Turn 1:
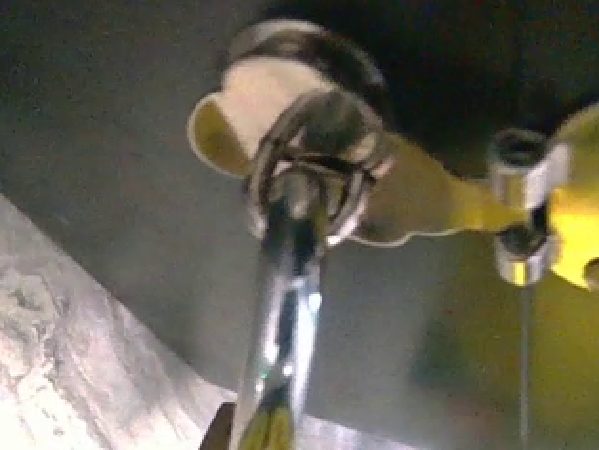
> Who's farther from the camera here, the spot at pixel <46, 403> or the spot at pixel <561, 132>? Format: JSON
{"value": "spot at pixel <46, 403>"}
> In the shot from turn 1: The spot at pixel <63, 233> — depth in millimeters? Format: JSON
{"value_mm": 108}
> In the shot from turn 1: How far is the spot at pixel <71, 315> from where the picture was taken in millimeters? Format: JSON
{"value_mm": 121}
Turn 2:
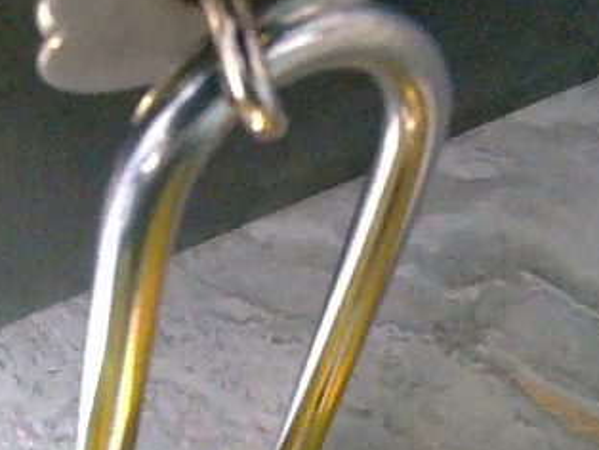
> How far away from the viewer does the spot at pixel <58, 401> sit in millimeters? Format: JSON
{"value_mm": 111}
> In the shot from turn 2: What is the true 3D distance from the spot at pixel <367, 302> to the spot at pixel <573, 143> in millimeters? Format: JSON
{"value_mm": 35}
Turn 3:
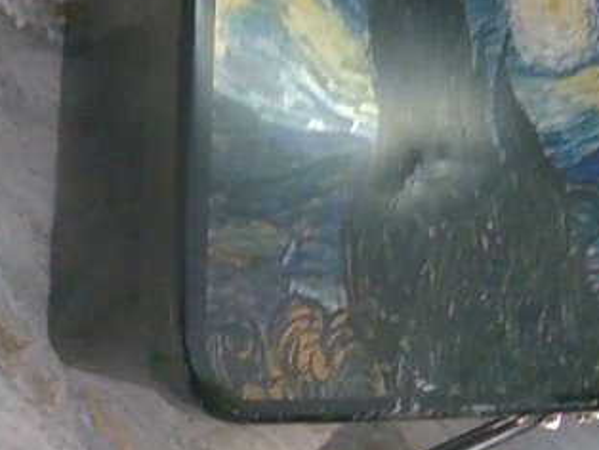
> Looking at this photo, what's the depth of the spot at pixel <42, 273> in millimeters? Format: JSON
{"value_mm": 189}
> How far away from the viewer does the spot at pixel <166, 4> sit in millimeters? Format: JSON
{"value_mm": 128}
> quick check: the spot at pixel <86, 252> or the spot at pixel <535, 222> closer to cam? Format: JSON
{"value": "spot at pixel <535, 222>"}
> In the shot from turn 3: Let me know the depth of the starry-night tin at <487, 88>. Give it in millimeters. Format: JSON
{"value_mm": 160}
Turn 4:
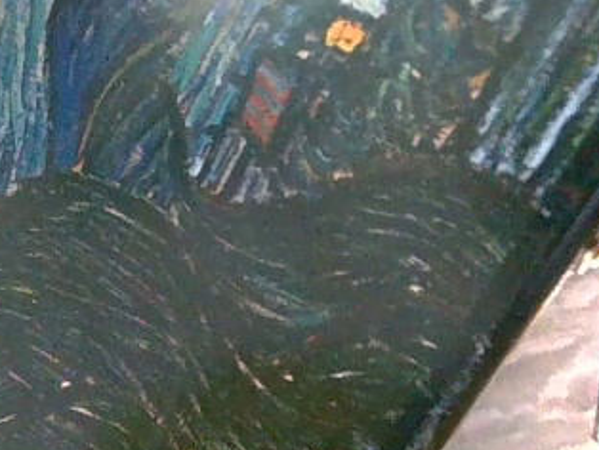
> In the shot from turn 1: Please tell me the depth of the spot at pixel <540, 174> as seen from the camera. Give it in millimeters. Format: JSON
{"value_mm": 59}
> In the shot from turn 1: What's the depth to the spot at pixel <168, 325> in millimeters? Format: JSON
{"value_mm": 135}
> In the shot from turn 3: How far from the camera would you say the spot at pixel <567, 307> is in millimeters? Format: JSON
{"value_mm": 168}
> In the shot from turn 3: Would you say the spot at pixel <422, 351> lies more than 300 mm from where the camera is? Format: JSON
{"value": false}
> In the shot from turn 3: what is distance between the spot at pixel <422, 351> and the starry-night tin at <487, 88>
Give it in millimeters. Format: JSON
{"value_mm": 56}
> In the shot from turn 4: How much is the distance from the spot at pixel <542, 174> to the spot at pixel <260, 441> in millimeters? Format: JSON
{"value_mm": 38}
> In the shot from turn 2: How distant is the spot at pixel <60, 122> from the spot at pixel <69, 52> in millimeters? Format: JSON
{"value_mm": 14}
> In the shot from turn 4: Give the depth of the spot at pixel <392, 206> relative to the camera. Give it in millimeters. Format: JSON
{"value_mm": 71}
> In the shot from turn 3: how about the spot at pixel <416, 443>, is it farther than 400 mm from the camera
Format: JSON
{"value": false}
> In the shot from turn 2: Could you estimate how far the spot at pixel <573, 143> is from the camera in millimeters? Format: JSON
{"value_mm": 85}
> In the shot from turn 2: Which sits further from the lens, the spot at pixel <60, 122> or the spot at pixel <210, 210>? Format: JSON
{"value": "spot at pixel <210, 210>"}
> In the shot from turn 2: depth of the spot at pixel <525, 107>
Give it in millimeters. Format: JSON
{"value_mm": 88}
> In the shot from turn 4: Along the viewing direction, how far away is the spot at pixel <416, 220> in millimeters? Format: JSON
{"value_mm": 70}
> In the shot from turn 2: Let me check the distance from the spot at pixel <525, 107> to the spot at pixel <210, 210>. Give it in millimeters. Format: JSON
{"value_mm": 38}
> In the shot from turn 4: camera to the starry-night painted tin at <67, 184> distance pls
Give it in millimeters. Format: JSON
{"value_mm": 82}
